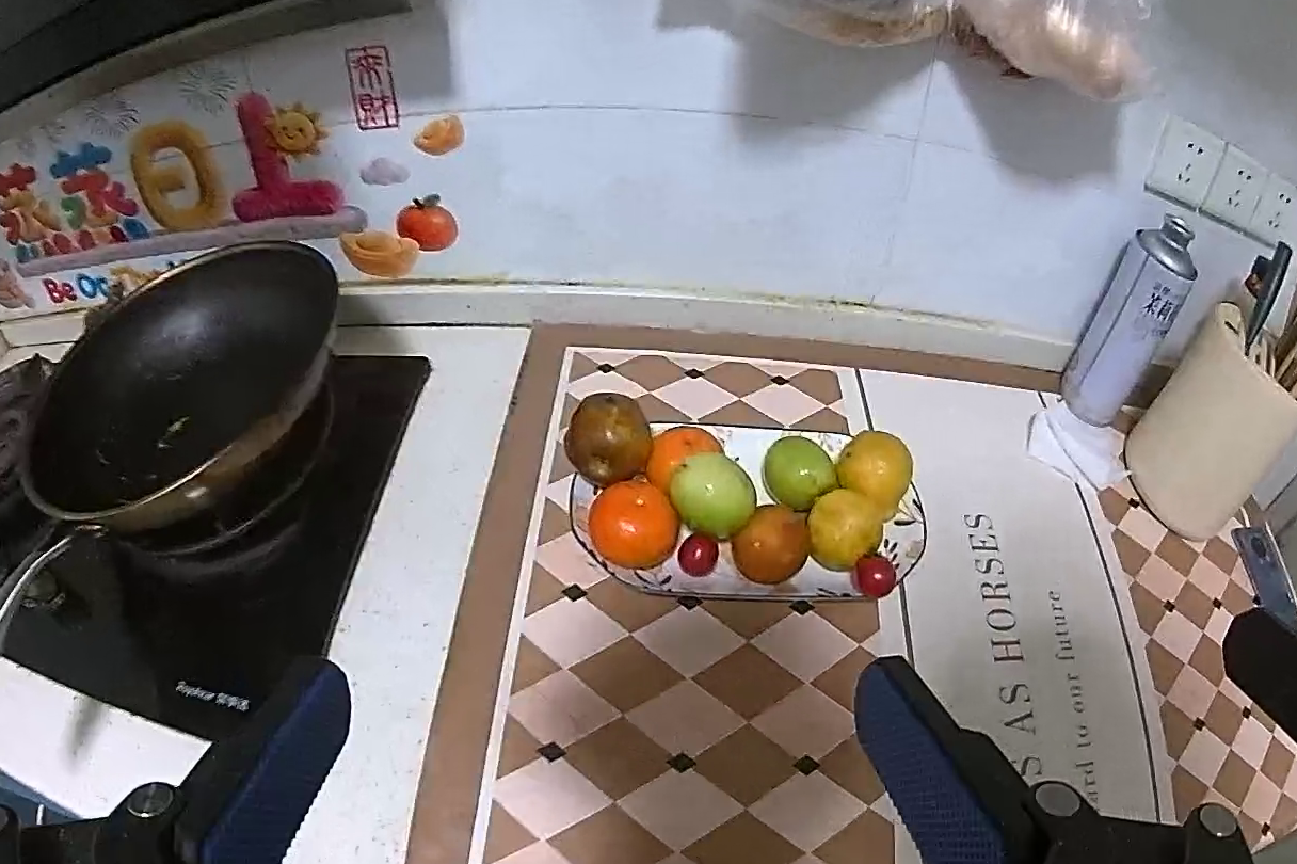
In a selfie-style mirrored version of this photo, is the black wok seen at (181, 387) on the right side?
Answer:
yes
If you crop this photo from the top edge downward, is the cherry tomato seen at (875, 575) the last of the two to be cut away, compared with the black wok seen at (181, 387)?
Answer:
yes
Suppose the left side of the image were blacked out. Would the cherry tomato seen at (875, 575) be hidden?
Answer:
no
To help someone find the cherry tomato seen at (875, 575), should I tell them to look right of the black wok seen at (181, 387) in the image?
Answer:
yes
